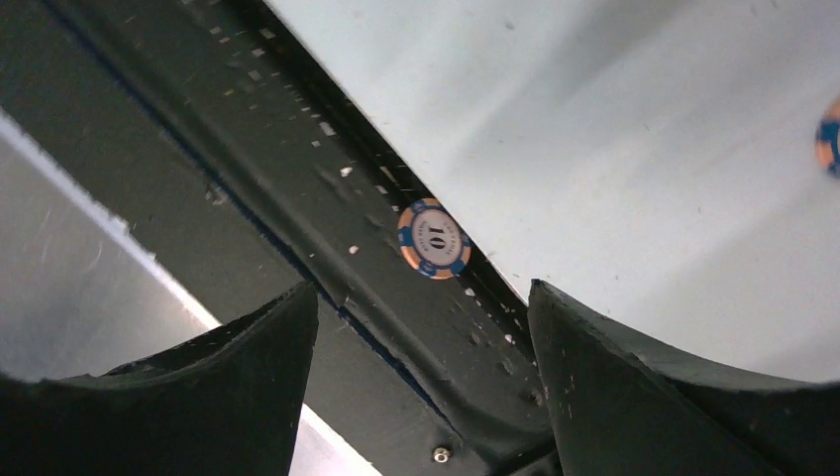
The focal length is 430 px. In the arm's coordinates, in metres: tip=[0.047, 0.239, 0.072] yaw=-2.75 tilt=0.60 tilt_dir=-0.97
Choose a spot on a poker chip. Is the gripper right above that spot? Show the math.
Poker chip: at (436, 247)
Where the gripper would land: (439, 240)
Offset right in the image ≈ -0.002 m
Offset up in the image ≈ -0.002 m
Image right, in the arm's axes = (cos(yaw), sin(yaw)) = (cos(-2.75), sin(-2.75)) = (-0.924, -0.382)
Image up, in the arm's axes = (-sin(yaw), cos(yaw)) = (0.382, -0.924)
Move = offset right · image right + offset up · image up = -0.002 · (-0.924, -0.382) + (-0.002) · (0.382, -0.924) = (0.001, 0.003) m
Target = tip + move = (0.047, 0.239) + (0.001, 0.003) = (0.048, 0.242) m
Distance to move = √(0.001² + 0.003²) = 0.003 m
Lined up (within 0.02 m)? 0.003 < 0.02, so yes
